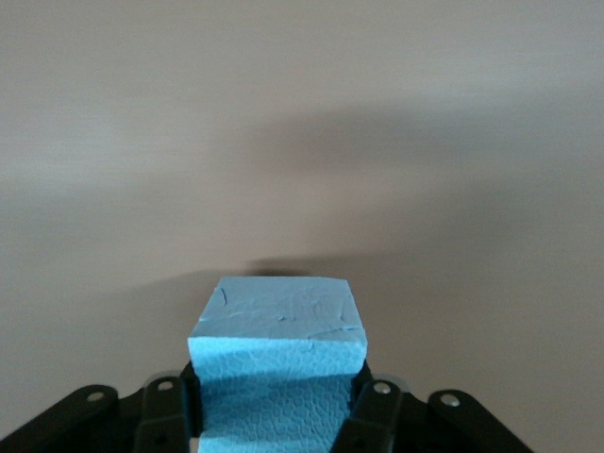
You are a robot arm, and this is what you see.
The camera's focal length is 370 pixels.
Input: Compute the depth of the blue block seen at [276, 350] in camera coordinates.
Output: 123 mm
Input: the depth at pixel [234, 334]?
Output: 124 mm
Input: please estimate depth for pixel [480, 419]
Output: 99 mm
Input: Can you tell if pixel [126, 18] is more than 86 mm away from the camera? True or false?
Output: true
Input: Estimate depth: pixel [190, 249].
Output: 180 mm
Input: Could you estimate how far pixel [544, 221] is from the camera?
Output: 190 mm
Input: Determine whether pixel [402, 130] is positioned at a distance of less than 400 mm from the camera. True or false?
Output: true
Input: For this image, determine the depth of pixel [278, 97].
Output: 168 mm
